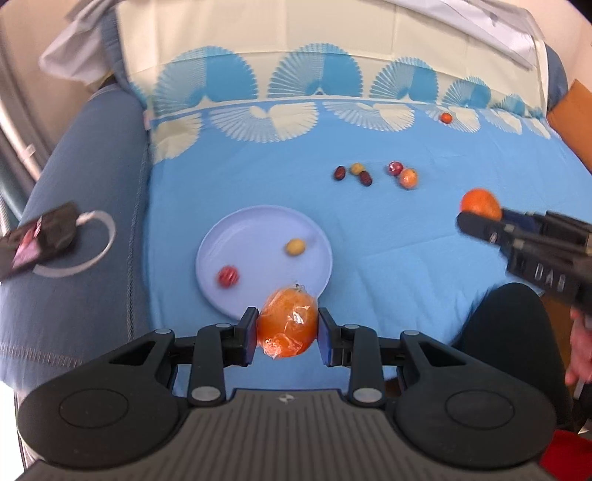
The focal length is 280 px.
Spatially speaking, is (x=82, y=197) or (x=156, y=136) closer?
(x=82, y=197)

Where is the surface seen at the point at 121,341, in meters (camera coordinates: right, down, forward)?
(-0.202, 0.113, 0.275)

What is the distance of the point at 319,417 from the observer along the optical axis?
2.08 inches

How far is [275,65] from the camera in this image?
586mm

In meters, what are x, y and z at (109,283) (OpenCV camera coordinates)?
(-0.226, 0.045, 0.293)

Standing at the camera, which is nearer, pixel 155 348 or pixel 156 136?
pixel 155 348

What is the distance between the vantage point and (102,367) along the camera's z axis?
2.40 inches

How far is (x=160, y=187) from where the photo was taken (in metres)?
0.506

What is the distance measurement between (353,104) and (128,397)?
0.809 metres

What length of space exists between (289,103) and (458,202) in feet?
1.608

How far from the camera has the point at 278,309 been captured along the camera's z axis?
13.6cm

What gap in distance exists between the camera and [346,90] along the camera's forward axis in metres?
0.677

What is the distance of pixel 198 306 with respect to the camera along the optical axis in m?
0.371

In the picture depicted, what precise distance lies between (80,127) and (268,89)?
0.465 meters

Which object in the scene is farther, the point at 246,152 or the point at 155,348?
the point at 246,152

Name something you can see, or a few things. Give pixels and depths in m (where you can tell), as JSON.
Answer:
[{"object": "small yellow fruit", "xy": [295, 247], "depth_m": 0.415}, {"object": "orange cushion", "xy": [570, 107]}, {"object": "white cable", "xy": [111, 232]}, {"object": "lavender plate", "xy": [259, 237], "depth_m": 0.438}, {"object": "blue patterned cloth", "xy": [406, 241], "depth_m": 0.449}, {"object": "small red fruit", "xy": [228, 276], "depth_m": 0.378}]

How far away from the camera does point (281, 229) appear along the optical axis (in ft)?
1.461

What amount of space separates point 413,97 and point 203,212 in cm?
74.0
